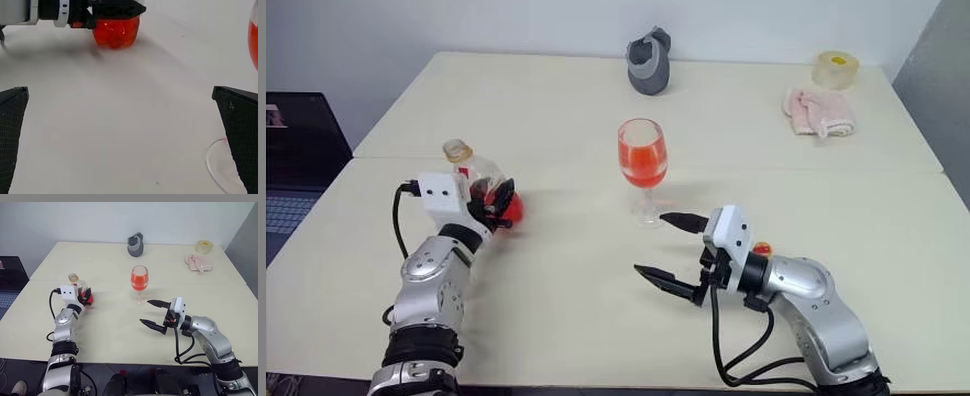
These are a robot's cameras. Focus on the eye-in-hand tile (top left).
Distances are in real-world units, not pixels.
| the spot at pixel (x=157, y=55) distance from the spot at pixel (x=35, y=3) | 7.6 in |
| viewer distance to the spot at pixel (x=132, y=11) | 15.2 in |
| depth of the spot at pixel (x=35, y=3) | 13.0 in |
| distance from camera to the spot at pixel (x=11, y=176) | 3.3 in |
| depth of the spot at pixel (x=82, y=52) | 16.0 in |
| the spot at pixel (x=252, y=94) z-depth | 3.6 in |
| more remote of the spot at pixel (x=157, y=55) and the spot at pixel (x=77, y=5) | the spot at pixel (x=157, y=55) |
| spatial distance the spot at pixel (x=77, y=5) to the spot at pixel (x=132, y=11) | 3.2 in |
